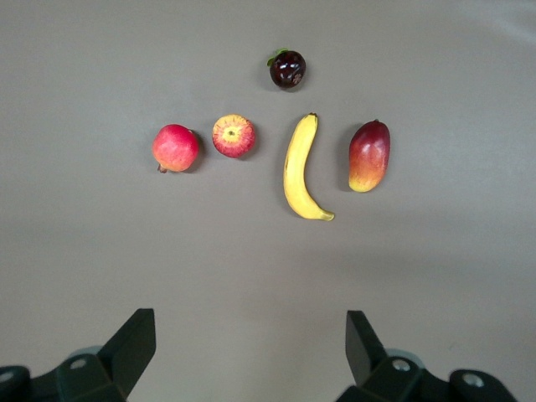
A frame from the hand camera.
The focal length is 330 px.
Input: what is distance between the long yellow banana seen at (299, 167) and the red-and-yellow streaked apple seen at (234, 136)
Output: ~12.3 centimeters
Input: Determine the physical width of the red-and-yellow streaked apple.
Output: It's about 7.0 centimeters across.
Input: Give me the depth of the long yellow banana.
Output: It's roughly 55.9 centimeters from the lens.
